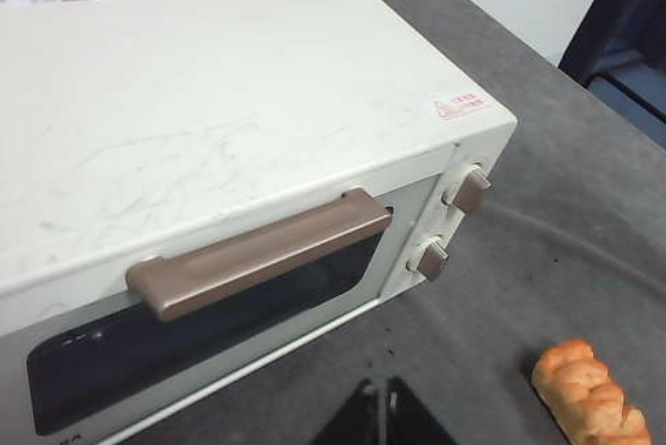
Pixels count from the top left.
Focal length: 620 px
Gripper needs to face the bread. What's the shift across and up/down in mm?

164 mm right, 218 mm down

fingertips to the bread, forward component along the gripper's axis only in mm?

318 mm

